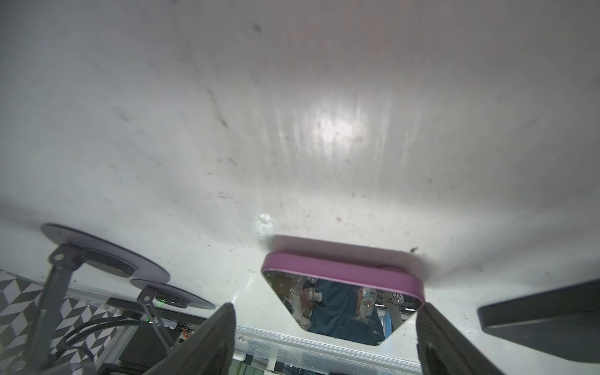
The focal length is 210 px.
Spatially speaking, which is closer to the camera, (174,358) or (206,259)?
(174,358)

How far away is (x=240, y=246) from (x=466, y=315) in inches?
5.02

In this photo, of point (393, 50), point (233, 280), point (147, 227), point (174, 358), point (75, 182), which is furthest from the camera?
point (233, 280)

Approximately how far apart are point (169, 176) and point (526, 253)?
0.120 meters

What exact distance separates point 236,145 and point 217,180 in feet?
0.057

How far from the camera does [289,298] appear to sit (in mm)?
105

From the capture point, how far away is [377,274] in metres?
0.081

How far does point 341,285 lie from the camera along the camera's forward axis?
83mm

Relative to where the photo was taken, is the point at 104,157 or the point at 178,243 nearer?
the point at 104,157

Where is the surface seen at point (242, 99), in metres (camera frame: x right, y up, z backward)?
(-0.017, 0.020, -0.046)

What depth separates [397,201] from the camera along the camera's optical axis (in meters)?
0.061

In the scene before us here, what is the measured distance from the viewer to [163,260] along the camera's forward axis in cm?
13.8

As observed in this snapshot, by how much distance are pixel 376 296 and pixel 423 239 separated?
0.029m

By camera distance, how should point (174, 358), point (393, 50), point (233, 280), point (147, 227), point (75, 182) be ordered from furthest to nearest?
1. point (233, 280)
2. point (147, 227)
3. point (75, 182)
4. point (174, 358)
5. point (393, 50)

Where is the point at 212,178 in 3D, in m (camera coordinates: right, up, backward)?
(-0.034, 0.005, -0.065)

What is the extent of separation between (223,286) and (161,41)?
155 millimetres

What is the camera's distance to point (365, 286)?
80 millimetres

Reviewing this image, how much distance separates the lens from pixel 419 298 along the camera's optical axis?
8.0 cm

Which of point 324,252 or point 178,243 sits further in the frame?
point 178,243

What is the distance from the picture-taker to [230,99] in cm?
4.7

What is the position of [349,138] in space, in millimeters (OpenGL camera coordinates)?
(6, 13, -47)

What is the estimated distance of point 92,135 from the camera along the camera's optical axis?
61mm

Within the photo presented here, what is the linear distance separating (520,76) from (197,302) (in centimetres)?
26.8
